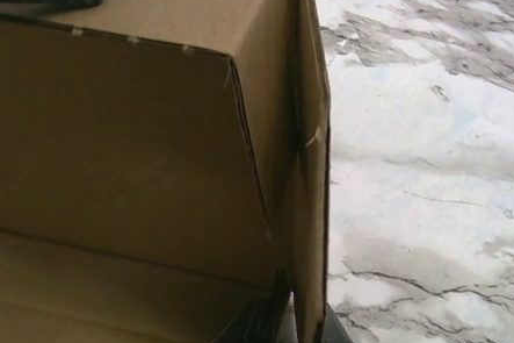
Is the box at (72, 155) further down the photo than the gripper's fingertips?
No.
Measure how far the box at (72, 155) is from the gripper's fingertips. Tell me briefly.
Straight-line range from the fingertips to the box: 7.4 centimeters.
